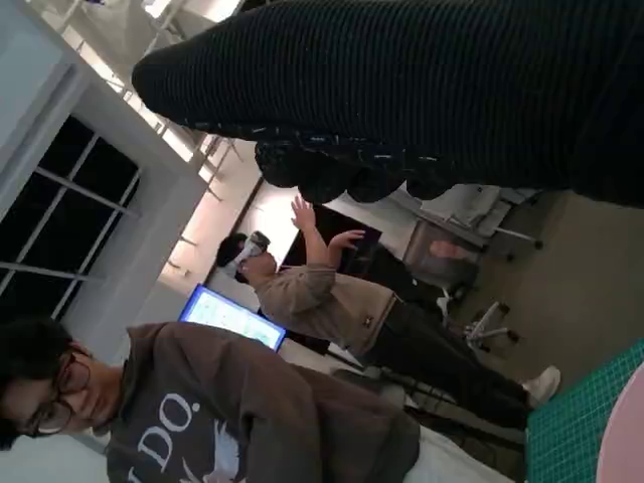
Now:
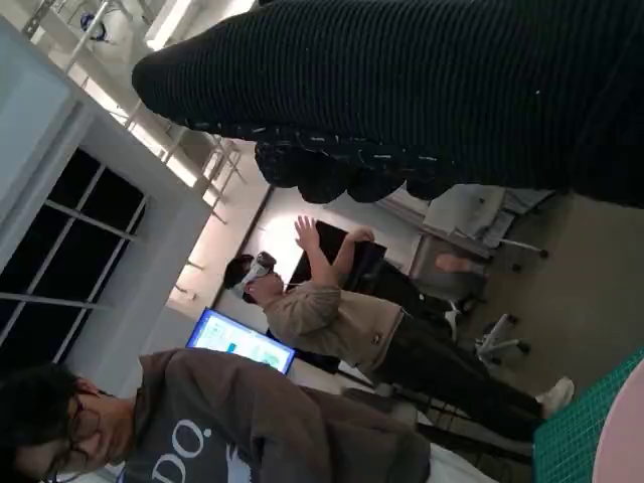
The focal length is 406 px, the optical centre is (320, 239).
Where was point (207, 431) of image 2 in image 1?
[195, 405]
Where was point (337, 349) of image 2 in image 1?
[328, 330]
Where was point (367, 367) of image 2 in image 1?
[357, 350]
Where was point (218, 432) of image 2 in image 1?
[207, 407]
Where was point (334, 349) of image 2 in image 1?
[325, 330]
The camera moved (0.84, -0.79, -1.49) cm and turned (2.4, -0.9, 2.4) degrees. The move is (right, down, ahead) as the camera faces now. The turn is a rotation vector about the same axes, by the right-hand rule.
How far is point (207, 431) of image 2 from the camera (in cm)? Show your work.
Same point in image 1: (195, 405)
Lens distortion: small
Without the rotation = (195, 405) rotated by (-2.4, 0.9, -2.4) degrees = (207, 429)
Parallax in y = 429 − 431 = -2 px, too small to triangulate
Depth by eye ≈ 66.8 cm
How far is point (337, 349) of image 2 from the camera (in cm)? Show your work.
Same point in image 1: (328, 330)
Lens distortion: small
Without the rotation = (328, 330) rotated by (-2.4, 0.9, -2.4) degrees = (339, 348)
Parallax in x = 339 − 337 = 2 px, too small to triangulate
Depth by eye ≈ 134.2 cm
